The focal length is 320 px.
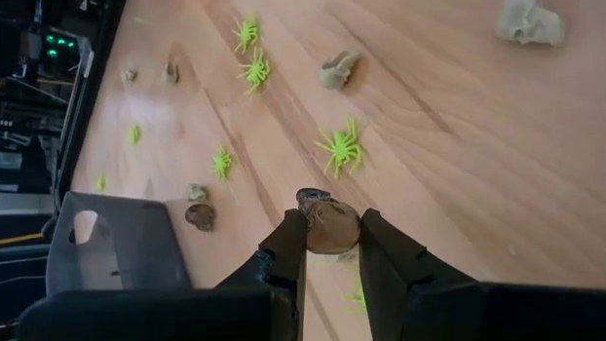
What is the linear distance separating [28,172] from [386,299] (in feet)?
14.74

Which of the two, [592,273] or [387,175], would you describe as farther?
[387,175]

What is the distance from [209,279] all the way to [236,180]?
0.09 meters

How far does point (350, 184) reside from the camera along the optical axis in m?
0.17

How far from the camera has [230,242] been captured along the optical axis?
0.801ft

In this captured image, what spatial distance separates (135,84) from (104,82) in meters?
0.16

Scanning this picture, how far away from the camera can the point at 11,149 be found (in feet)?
10.74

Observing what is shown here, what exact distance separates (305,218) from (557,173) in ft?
0.29

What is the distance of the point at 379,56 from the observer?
16.1 cm

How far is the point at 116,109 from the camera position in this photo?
0.47 meters

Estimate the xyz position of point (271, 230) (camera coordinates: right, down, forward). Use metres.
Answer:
(-0.021, 0.040, 0.212)

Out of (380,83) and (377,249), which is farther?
(380,83)

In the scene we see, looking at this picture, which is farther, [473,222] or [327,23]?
[327,23]

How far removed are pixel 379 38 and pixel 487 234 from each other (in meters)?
0.11

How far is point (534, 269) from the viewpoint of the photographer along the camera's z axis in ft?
0.36

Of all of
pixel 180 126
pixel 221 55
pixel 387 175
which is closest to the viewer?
pixel 387 175

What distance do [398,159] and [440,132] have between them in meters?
0.02

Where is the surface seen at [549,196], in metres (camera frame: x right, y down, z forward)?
(0.087, 0.009, 0.110)

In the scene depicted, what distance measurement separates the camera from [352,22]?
0.573 ft

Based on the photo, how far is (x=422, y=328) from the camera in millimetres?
61

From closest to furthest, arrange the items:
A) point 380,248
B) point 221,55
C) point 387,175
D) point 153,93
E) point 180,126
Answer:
point 380,248
point 387,175
point 221,55
point 180,126
point 153,93

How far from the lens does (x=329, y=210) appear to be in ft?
0.34

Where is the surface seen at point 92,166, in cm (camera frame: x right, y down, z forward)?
(-37.4, -0.8, 55.4)
